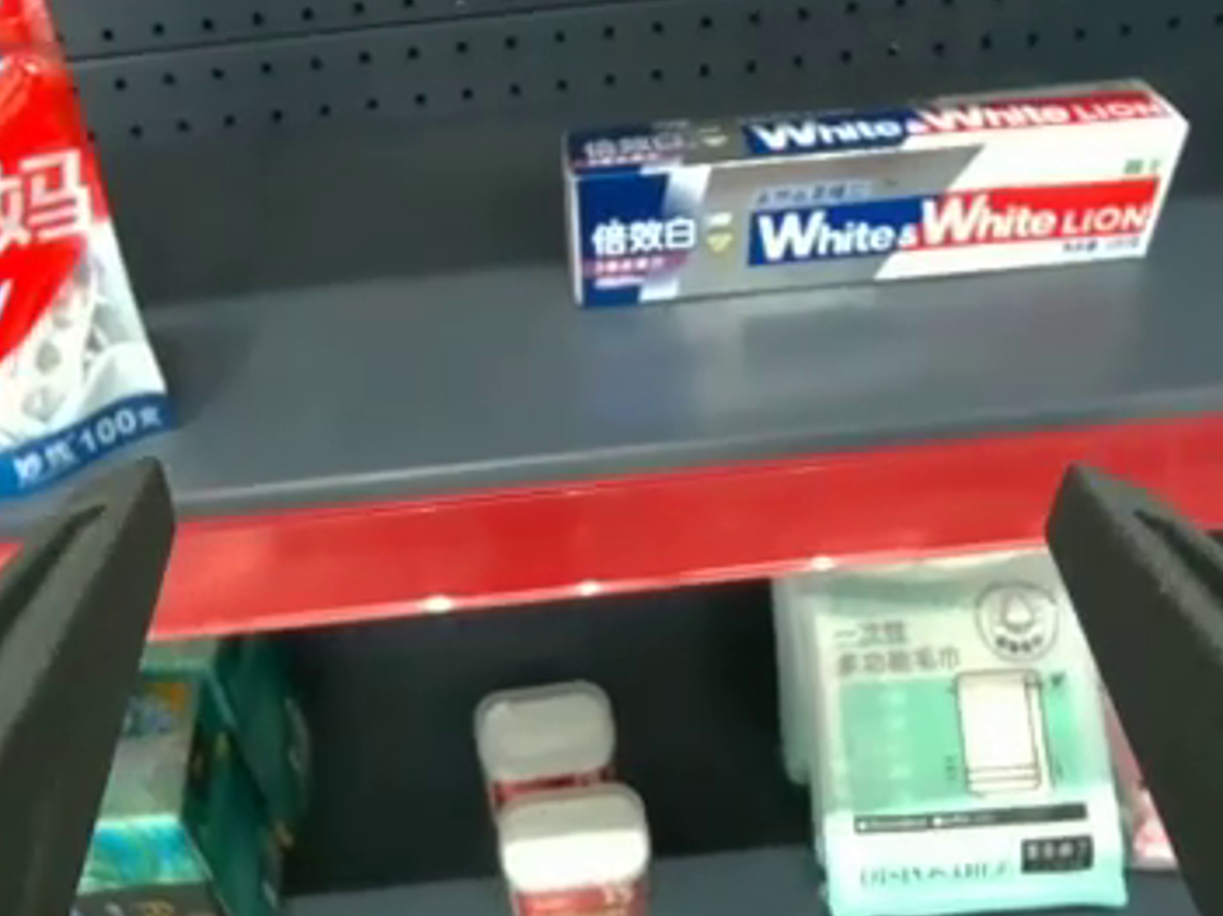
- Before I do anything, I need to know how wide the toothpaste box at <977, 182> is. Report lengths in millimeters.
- about 60 millimeters
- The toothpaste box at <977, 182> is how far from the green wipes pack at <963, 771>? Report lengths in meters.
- about 0.383 meters
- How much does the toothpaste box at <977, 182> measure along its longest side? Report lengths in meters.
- about 0.222 meters
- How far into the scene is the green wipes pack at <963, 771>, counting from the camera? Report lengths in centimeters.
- about 68.2 centimeters
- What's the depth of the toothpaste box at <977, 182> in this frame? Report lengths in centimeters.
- about 42.3 centimeters
